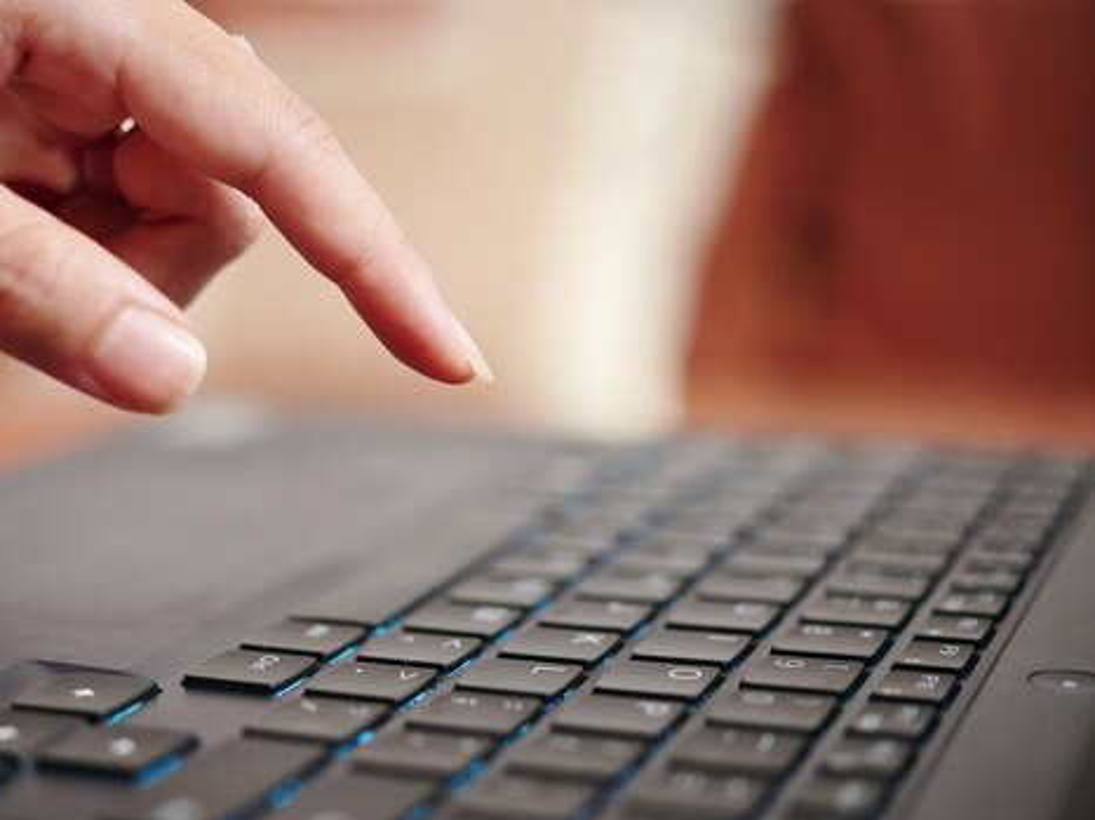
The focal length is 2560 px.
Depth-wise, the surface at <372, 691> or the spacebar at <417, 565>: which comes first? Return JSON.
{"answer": "surface at <372, 691>"}
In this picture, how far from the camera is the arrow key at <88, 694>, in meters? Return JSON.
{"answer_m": 0.310}
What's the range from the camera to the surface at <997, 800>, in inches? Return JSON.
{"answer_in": 11.1}
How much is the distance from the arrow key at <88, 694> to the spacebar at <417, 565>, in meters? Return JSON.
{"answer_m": 0.093}
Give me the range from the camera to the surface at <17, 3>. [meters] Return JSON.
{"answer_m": 0.353}
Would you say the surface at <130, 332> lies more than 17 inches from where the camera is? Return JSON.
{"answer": false}
